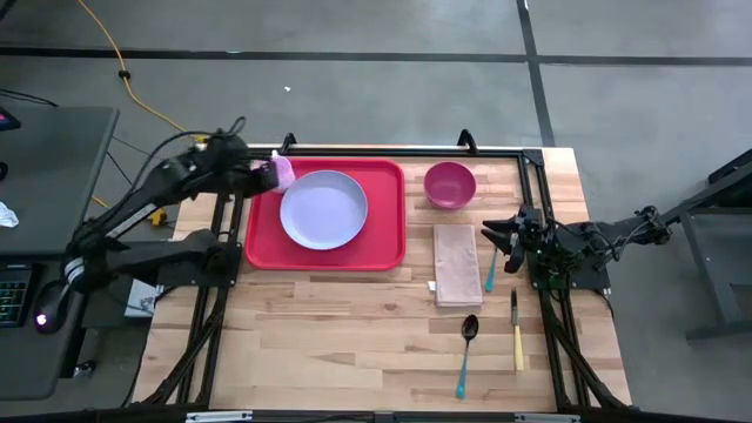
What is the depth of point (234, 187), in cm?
79.1
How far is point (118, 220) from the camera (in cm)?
66.1
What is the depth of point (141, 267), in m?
0.789
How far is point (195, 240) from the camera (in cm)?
88.9
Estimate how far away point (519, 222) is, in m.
0.883
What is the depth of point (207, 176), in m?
0.707
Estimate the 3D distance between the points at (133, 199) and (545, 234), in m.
0.842
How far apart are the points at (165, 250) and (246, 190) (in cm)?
22.7
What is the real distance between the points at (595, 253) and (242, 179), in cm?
76.8
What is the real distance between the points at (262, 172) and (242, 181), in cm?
4.8
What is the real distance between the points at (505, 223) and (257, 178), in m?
0.581
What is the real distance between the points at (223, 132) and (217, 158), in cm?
5.7
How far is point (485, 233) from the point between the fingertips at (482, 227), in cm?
2.3
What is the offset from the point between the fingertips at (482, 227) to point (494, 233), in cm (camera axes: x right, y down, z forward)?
1.9, 1.2, -2.9
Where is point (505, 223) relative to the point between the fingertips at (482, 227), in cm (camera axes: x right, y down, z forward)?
5.2, -0.9, -1.4
